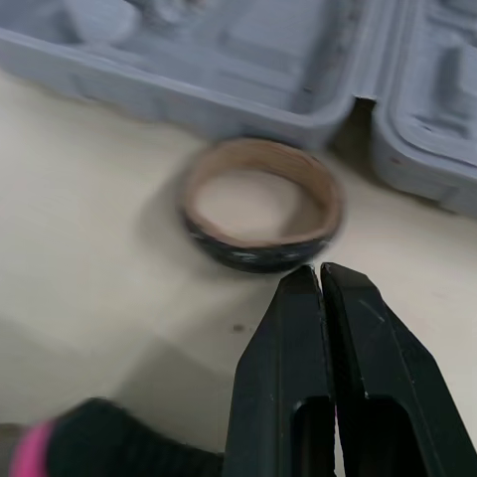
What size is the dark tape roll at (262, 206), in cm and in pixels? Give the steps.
Real size ≈ 4.1 cm
Edges: (185, 194), (341, 220)
Size in the image = √((341 - 185)² + (220 - 194)²) = 158 px
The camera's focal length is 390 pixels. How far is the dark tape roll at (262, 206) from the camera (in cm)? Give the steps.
Depth = focal length × real size / size in the image = 390 × 4.1 / 158 = 10.1 cm
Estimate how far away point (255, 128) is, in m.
0.108
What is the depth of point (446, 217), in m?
0.119
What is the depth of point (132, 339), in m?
0.094
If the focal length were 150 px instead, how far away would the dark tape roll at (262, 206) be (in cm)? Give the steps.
Depth = focal length × real size / size in the image = 150 × 4.1 / 158 = 3.9 cm
